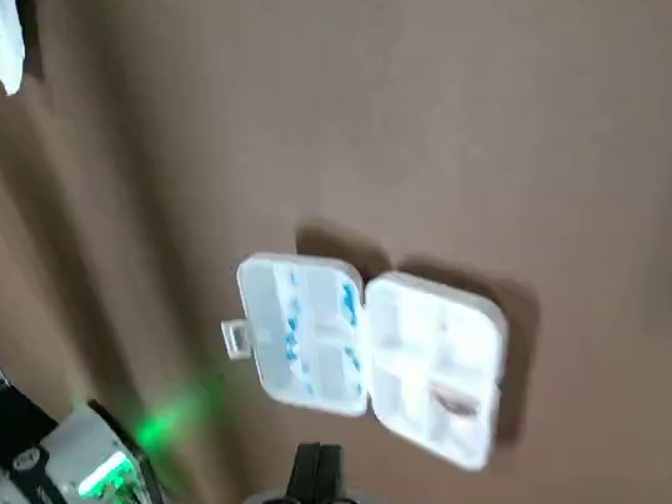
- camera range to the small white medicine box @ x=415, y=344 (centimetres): 26
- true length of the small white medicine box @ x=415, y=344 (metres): 0.16
